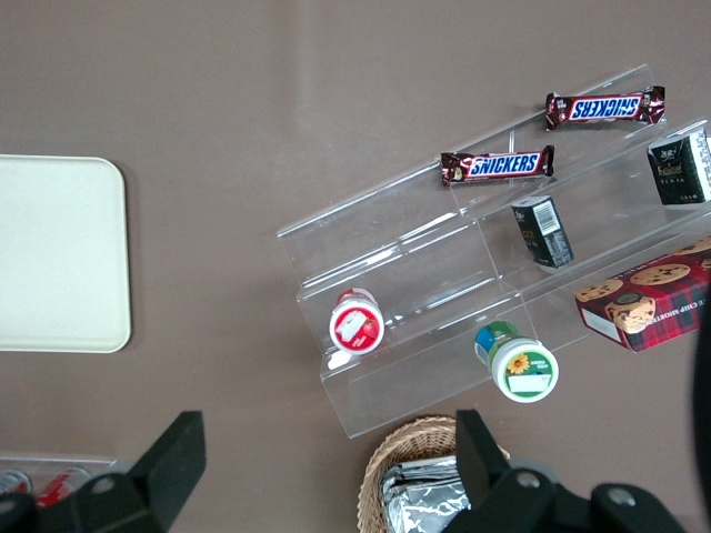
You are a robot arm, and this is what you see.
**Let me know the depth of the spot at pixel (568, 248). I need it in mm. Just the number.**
449

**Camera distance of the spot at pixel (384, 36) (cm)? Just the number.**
53.7

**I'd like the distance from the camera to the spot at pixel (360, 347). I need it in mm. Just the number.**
403

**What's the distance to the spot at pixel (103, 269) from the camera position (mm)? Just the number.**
575

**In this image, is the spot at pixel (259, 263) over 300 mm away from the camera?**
Yes.

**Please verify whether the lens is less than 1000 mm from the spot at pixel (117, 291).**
Yes.

